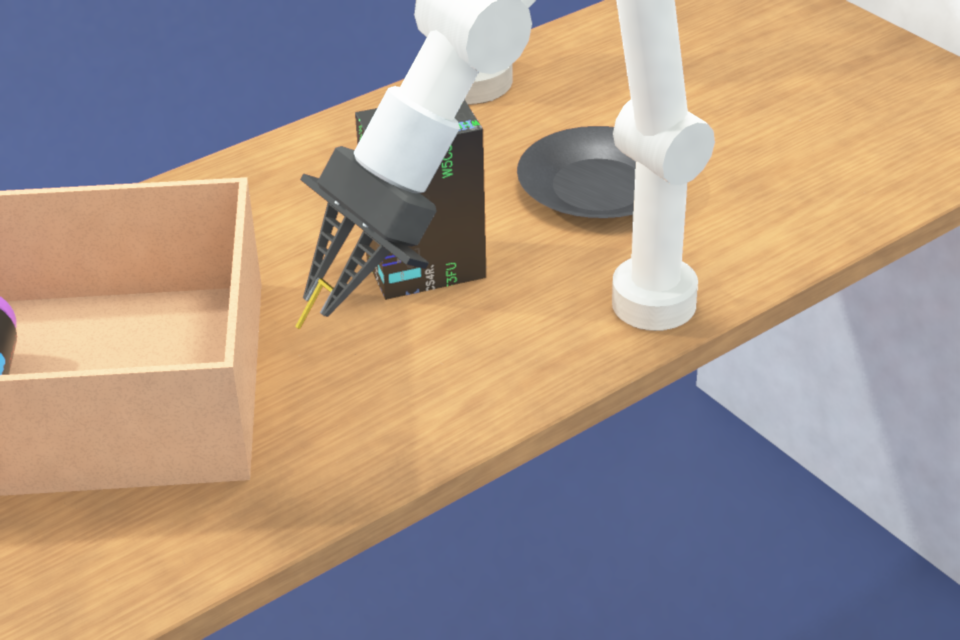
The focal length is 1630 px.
Taking depth into account, the hex key at (312,299) and the plate at (580,173) are 0.50 m apart.
The distance between the lens and the plate at (580,173) is 1.64 m.
Looking through the camera, the hex key at (312,299) is about 1.22 m away.
Going straight from the spot at pixel (86,470) to the spot at pixel (0,441) covers 0.07 m.
The direct distance between the spot at pixel (233,411) and the spot at pixel (629,163) works out to 0.57 m.
